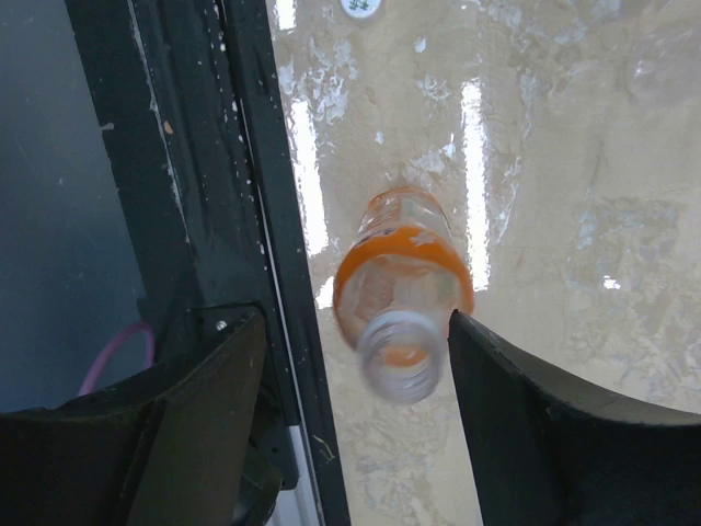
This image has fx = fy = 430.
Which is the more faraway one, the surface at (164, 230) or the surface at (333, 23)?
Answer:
In terms of distance to the camera, between the surface at (164, 230) and the surface at (333, 23) the larger belongs to the surface at (164, 230).
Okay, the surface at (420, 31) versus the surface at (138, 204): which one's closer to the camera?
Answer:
For the surface at (420, 31) versus the surface at (138, 204), closer to the camera is the surface at (420, 31).
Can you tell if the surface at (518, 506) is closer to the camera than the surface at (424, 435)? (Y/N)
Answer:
Y
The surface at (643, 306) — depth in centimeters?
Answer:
The estimated depth of the surface at (643, 306) from the camera is 35.4 cm.
